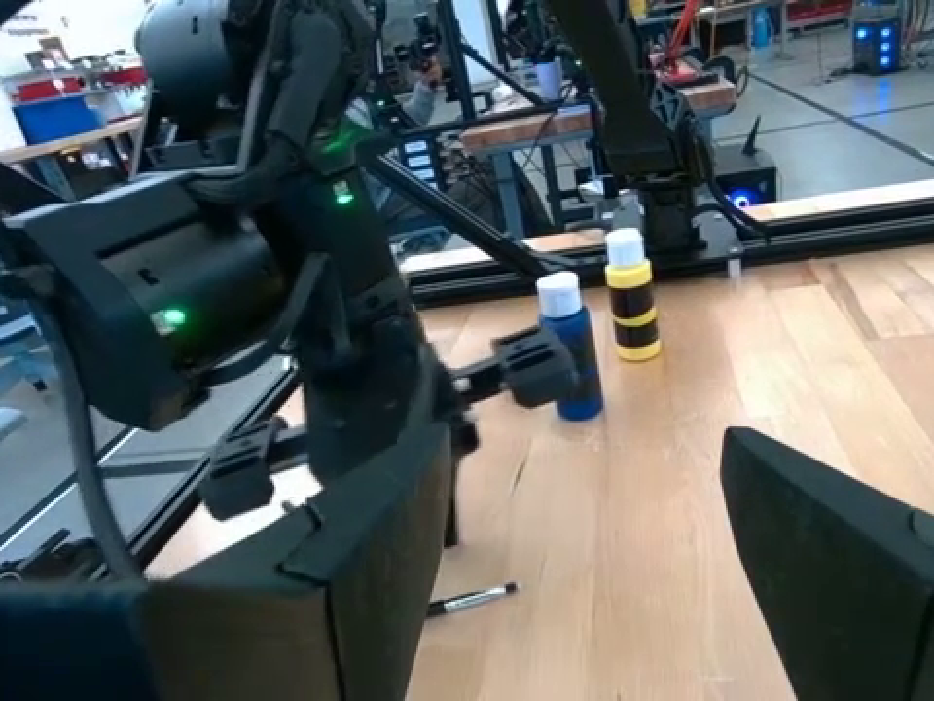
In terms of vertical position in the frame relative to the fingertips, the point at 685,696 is further down.
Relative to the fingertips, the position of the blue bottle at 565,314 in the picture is higher.
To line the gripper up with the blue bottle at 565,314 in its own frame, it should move 0.009 metres right and 0.068 metres down.
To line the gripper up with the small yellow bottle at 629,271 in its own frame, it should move 0.058 metres right and 0.057 metres down.
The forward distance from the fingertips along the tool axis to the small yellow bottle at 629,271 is 0.357 metres.
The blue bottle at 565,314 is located 0.299 metres from the end effector's fingertips.
